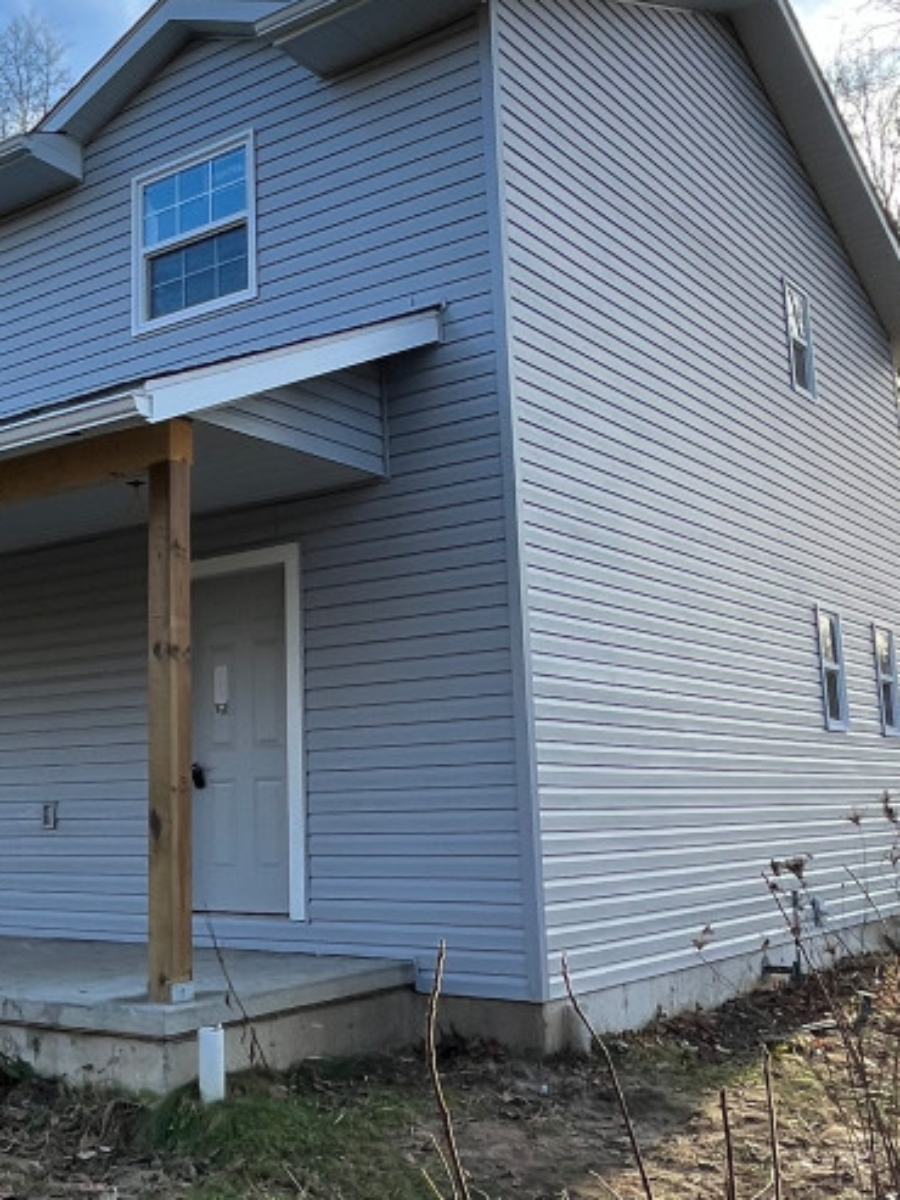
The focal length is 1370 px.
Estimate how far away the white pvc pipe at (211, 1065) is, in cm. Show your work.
Opposite edges: (211, 1025), (211, 1104)
Real size ≈ 34.6 cm
Apparent size = 1104 − 1025 = 79 px
Depth = focal length × real size / apparent size = 1370 × 34.6 / 79 = 600.0 cm
